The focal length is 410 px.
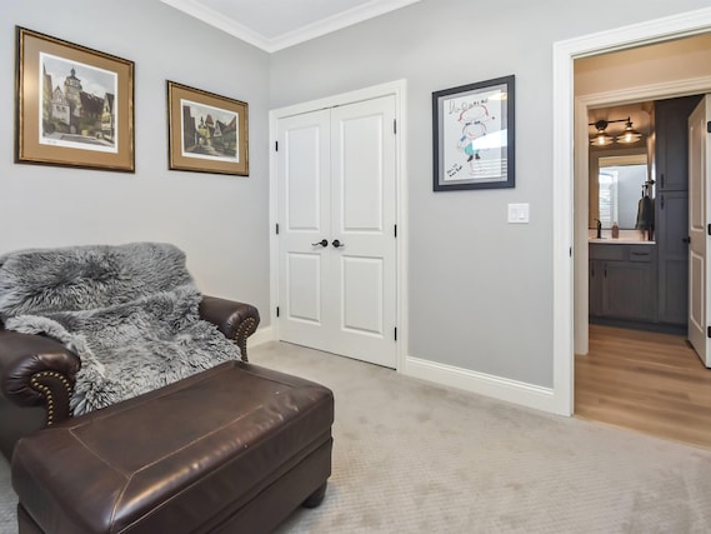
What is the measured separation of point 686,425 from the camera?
216 cm

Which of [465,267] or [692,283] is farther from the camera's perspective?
[692,283]

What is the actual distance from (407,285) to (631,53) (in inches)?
94.2

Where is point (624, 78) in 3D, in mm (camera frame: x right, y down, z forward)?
(2007, -1409, 3037)

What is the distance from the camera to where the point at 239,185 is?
3400 millimetres

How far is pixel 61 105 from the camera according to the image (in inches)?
92.2

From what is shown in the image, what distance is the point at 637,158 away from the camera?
488 centimetres

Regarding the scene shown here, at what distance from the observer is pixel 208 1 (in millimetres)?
2885

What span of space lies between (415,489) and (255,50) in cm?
344

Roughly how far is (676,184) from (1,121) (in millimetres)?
5240

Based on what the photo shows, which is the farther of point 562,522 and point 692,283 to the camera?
point 692,283

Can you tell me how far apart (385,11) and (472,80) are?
899 millimetres

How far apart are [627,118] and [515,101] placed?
10.4 ft

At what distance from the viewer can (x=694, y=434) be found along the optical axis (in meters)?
2.07

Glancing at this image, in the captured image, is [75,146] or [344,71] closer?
[75,146]

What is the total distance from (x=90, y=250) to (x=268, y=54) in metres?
2.31

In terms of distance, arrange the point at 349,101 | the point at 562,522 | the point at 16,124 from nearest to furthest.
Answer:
the point at 562,522
the point at 16,124
the point at 349,101

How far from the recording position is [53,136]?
232 cm

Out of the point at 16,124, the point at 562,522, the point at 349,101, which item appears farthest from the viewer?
the point at 349,101

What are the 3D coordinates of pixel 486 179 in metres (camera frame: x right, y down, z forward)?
(0.81, -0.54, 2.52)

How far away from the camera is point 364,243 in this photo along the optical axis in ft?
10.3

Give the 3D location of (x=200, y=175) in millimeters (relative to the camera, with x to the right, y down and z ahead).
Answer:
(-1170, -689, 3099)

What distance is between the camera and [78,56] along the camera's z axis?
239 centimetres
